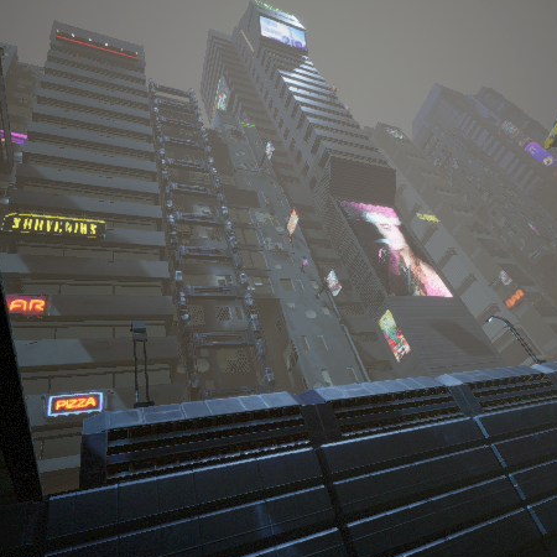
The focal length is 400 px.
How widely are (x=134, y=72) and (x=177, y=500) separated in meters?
48.0

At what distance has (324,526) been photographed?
9121mm

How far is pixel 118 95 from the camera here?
133ft

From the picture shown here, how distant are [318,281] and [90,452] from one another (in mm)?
27357

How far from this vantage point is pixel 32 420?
1787cm

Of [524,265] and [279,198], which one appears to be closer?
[279,198]

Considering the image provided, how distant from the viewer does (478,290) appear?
57.2 metres

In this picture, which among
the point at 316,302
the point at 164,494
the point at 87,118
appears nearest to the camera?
the point at 164,494

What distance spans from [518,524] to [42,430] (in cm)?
1838

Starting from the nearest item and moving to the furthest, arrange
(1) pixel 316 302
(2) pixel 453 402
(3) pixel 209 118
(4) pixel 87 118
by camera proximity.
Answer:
(2) pixel 453 402 < (1) pixel 316 302 < (4) pixel 87 118 < (3) pixel 209 118

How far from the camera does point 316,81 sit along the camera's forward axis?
62.1 meters

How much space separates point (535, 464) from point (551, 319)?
49899 mm

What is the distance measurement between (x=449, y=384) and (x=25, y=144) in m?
32.8

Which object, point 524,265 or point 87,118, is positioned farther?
point 524,265

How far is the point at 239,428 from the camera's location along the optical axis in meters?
10.5

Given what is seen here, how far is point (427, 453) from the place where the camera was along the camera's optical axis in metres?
11.1

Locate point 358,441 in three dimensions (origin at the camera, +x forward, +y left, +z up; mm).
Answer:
(10711, -2245, -4509)

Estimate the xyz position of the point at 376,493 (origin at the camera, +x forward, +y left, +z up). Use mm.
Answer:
(9816, -2543, -5489)

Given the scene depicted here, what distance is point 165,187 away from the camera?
3395 cm

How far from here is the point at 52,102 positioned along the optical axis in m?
36.5

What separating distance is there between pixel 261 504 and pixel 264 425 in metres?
2.20

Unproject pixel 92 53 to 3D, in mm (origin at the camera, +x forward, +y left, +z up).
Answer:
(45373, 19827, 24230)

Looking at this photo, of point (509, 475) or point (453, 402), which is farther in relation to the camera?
point (453, 402)
